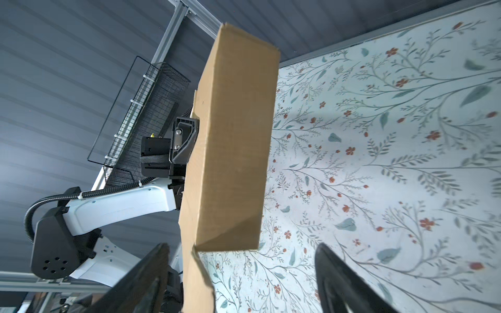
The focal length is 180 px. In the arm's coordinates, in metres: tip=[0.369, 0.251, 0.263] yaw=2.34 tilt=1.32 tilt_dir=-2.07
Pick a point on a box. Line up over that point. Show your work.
Box: pixel (233, 103)
Going straight down, the gripper lands at: (397, 290)
Offset right in the image ≈ 0.017 m (as if seen from straight overhead; perspective puts the point's pixel left of the landing spot)
Offset up in the image ≈ 0.088 m
Image right, in the arm's axes = (cos(yaw), sin(yaw)) = (cos(2.34), sin(2.34)) = (-0.696, 0.718)
Image up, in the arm's axes = (-sin(yaw), cos(yaw)) = (-0.718, -0.696)
Move = offset right × image right + offset up × image up = 0.017 × (-0.696, 0.718) + 0.088 × (-0.718, -0.696) = (-0.075, -0.049) m
Goal = tip + move = (0.369, 0.251) + (-0.075, -0.049) = (0.294, 0.202) m
Distance to move = √((-0.075)² + (-0.049)²) = 0.090 m
Lined up to begin with (within 0.02 m)? 0.090 ≥ 0.02, so no
